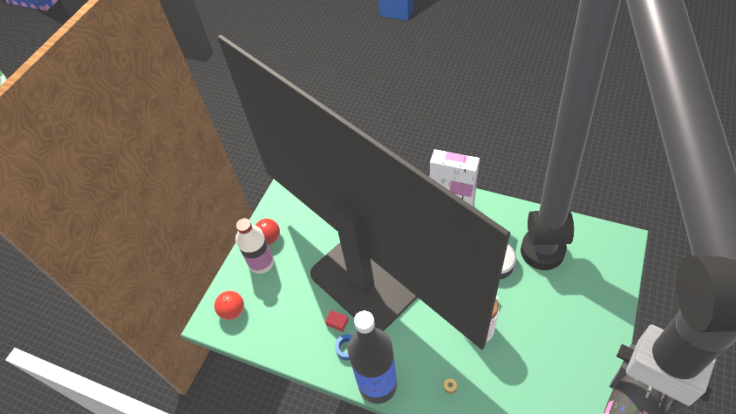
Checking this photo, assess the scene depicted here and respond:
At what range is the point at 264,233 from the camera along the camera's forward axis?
1.275m

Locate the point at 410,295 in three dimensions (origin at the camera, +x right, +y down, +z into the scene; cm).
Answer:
(8.9, 18.6, 120.1)

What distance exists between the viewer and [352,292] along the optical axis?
1.216m

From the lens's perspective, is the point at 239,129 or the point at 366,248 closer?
the point at 366,248

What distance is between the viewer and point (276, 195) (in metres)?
1.398

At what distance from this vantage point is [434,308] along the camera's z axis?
104.0 cm

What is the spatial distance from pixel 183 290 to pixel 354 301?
0.687 metres

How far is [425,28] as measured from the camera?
278.8 cm

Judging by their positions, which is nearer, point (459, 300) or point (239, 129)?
point (459, 300)

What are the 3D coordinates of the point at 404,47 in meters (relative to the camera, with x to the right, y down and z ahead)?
(0.172, -0.760, 2.719)

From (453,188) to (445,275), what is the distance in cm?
36.5

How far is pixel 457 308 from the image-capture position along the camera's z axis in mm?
960

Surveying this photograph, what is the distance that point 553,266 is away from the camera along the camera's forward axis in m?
1.205

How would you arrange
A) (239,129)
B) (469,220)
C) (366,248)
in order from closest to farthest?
(469,220) → (366,248) → (239,129)

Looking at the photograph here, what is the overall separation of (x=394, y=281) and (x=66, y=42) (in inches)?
31.34

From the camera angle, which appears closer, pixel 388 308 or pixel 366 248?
pixel 366 248

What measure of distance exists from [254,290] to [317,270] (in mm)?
147

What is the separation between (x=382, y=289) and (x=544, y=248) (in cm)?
34.8

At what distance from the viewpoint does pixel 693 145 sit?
558 mm

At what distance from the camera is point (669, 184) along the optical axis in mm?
2140

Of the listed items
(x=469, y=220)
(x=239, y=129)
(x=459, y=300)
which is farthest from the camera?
(x=239, y=129)

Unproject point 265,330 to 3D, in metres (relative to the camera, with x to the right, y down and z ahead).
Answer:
(-0.215, 0.260, 1.192)

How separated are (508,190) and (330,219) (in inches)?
47.31
